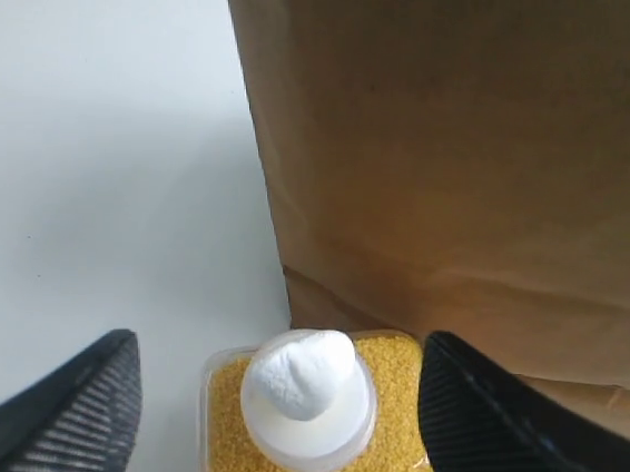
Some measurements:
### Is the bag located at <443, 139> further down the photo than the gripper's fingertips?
No.

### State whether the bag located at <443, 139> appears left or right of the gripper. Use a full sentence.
Measured against the claw, the bag located at <443, 139> lies right.

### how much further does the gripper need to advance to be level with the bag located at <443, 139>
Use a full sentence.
The forward offset of the bag located at <443, 139> from the gripper's fingertips along the gripper's pointing direction is 0.042 m.

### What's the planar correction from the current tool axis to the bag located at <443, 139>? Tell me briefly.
Go 0.043 m right and 0.049 m up.

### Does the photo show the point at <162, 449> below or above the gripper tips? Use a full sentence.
The point at <162, 449> appears below the gripper tips in the photo.

